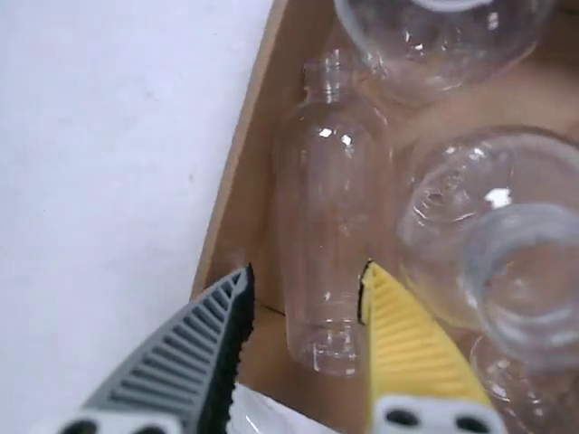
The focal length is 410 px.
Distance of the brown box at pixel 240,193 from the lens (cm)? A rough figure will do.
15 cm

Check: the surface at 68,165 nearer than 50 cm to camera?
yep

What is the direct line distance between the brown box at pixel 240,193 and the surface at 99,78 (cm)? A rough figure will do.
12 cm

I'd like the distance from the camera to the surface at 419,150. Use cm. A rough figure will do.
18 cm

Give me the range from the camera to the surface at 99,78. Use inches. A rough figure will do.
8 in

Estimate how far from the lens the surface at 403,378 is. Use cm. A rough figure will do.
9 cm

